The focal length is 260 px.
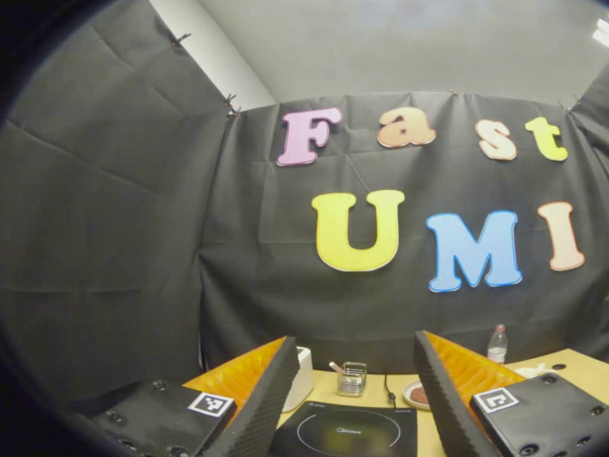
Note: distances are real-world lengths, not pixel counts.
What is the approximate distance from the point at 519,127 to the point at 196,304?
5.963 feet

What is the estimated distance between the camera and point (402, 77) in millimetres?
1948

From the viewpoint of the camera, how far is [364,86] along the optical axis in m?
2.203

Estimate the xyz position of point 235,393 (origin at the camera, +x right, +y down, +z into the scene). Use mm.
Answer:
(-35, 82, 86)

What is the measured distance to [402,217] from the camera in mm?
900

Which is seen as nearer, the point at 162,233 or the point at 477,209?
the point at 477,209

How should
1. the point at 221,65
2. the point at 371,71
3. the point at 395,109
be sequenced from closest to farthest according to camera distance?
the point at 395,109 < the point at 221,65 < the point at 371,71

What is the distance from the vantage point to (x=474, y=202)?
82.1 centimetres

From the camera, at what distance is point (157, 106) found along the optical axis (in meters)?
0.874

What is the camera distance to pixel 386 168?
0.972 m

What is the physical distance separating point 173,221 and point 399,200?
93.8 centimetres

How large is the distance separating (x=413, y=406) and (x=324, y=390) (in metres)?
0.308

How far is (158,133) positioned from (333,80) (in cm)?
203.5

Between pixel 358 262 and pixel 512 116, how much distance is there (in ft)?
3.866

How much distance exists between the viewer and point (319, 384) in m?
0.738

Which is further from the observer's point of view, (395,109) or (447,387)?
(395,109)

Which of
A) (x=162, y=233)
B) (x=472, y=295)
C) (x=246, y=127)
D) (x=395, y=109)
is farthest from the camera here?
(x=246, y=127)

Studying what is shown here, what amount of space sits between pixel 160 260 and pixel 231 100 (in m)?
1.240

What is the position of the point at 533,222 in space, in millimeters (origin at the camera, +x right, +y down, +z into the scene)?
(912, -28, 698)

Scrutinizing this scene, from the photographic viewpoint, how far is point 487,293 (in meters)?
0.714

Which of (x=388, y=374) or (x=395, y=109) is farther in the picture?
(x=395, y=109)

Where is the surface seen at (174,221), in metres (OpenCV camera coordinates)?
(-0.563, -0.035, 0.976)

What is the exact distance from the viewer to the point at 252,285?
998mm
